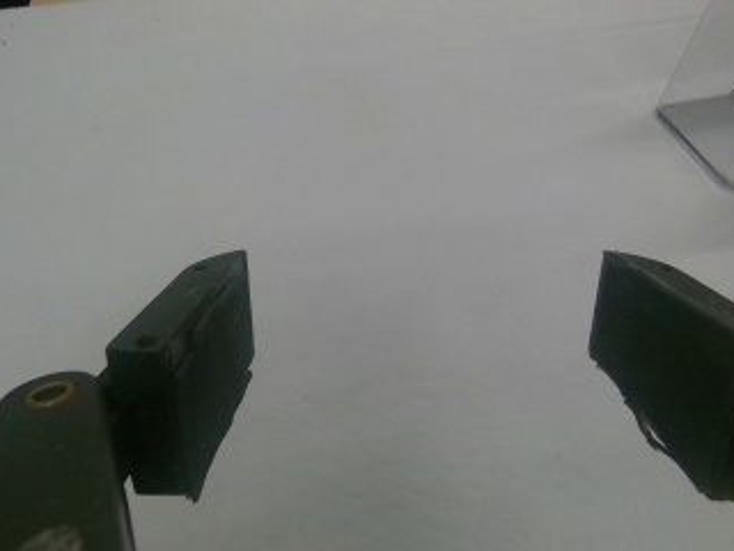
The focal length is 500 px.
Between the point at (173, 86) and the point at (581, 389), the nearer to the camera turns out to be the point at (581, 389).
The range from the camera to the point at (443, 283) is 17 cm.
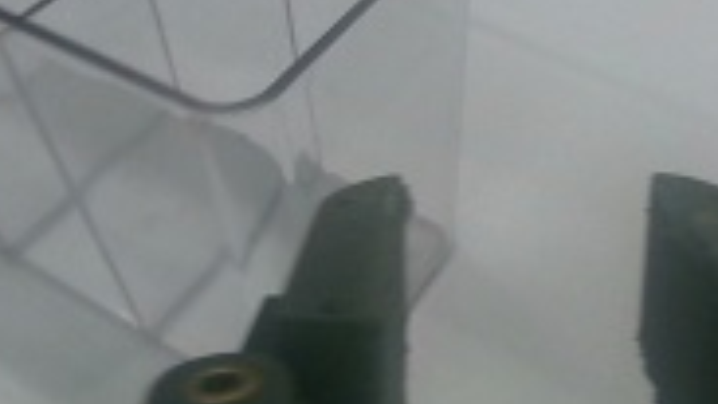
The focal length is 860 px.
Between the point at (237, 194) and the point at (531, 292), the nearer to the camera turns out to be the point at (237, 194).
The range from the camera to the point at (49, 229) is 17 cm.
